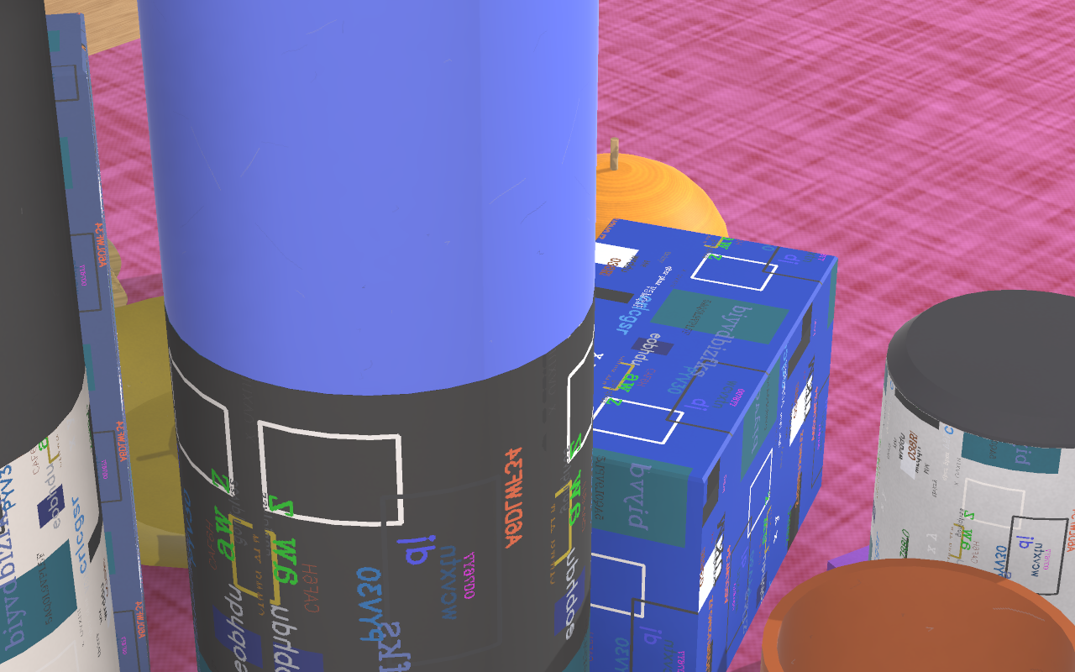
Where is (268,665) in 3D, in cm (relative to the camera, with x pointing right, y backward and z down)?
(-5.5, -46.9, 6.8)

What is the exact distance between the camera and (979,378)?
0.50 m

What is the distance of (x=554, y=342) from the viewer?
445mm

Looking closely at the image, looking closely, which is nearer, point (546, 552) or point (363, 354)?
point (363, 354)

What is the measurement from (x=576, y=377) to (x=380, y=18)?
0.10 meters

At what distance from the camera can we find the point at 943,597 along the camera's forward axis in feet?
1.61

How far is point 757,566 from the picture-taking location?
618mm

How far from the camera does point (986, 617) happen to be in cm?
48.9

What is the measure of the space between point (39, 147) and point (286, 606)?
0.11m

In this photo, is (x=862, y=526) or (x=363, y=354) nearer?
(x=363, y=354)

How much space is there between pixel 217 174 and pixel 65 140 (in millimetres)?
103

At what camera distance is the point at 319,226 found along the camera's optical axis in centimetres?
41.2

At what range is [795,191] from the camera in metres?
0.86

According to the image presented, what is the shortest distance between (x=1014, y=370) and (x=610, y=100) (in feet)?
1.48

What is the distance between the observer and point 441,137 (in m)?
0.41

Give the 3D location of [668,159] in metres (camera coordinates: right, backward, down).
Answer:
(0.051, -0.886, -0.069)
